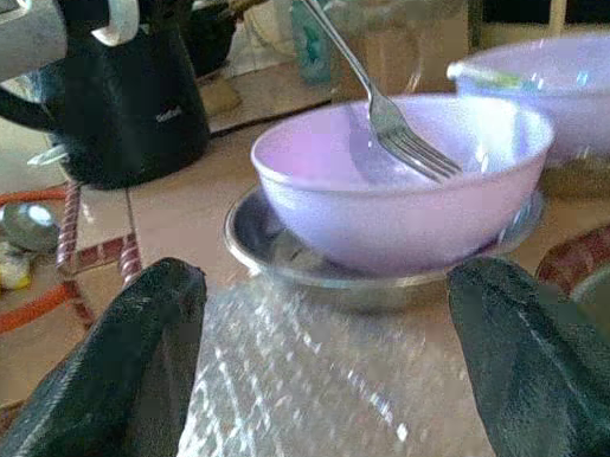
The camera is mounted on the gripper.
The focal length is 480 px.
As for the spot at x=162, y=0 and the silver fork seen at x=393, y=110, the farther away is the silver fork seen at x=393, y=110.
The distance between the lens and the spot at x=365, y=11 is 42.0 cm.
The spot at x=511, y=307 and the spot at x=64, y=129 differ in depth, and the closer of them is the spot at x=511, y=307.
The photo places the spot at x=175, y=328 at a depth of 7.9 cm.
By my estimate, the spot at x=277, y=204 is 22.1 cm from the camera.
